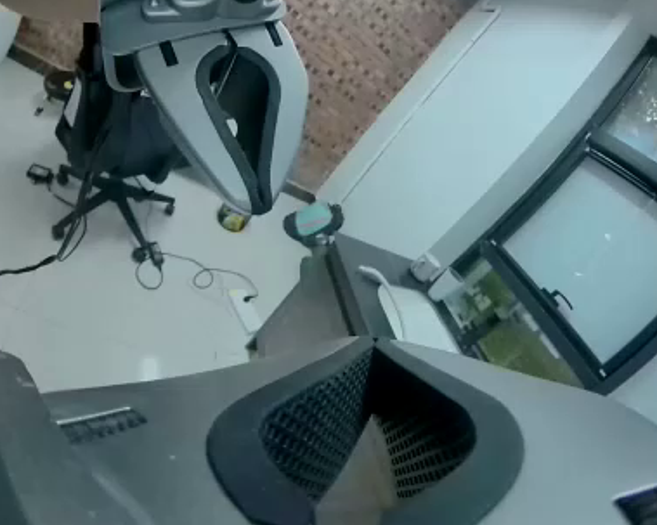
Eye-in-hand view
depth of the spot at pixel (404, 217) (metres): 1.69
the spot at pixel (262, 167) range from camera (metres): 0.15
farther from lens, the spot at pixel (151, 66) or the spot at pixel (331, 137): spot at pixel (331, 137)
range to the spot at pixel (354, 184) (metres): 2.26
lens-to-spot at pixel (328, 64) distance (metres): 1.85
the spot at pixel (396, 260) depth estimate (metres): 1.09
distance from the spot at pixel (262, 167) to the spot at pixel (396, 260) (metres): 1.00
